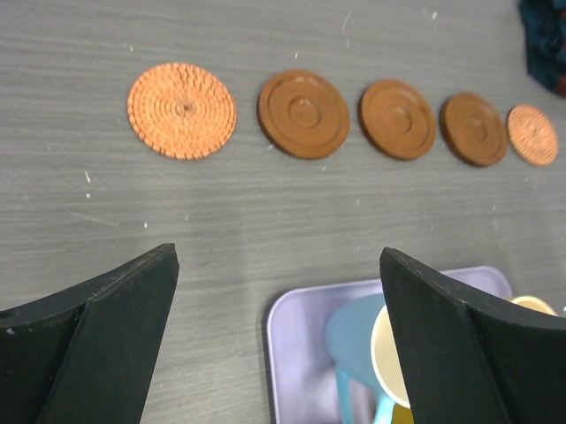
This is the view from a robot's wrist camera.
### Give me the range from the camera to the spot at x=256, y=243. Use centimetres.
34.1

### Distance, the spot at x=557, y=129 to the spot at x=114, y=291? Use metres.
0.682

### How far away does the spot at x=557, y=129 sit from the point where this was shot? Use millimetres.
547

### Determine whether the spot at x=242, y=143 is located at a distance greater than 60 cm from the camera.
no

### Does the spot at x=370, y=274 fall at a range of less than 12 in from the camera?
no

